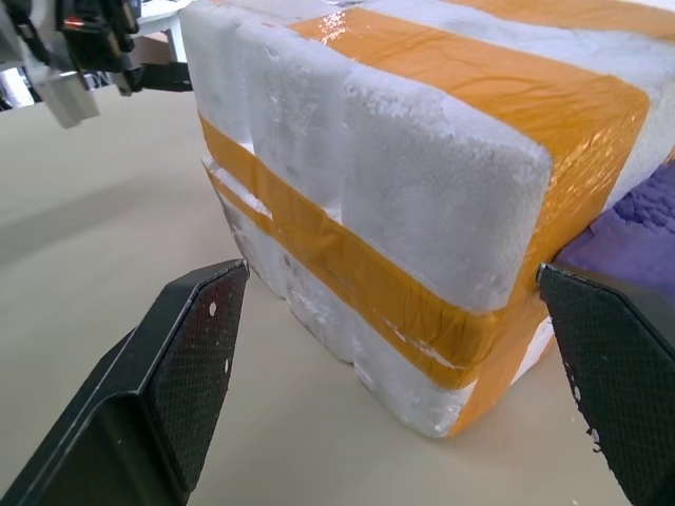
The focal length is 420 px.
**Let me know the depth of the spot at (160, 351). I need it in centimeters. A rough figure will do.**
Somewhere near 6 centimeters.

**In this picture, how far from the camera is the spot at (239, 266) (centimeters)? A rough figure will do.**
The camera is 10 centimeters from the spot at (239, 266).

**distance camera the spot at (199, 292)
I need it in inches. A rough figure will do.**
Its depth is about 3 inches.

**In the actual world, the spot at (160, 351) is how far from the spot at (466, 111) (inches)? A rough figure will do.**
Looks like 3 inches.

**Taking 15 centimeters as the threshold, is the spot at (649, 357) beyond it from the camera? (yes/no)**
No

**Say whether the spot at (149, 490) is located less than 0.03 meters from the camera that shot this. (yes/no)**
No

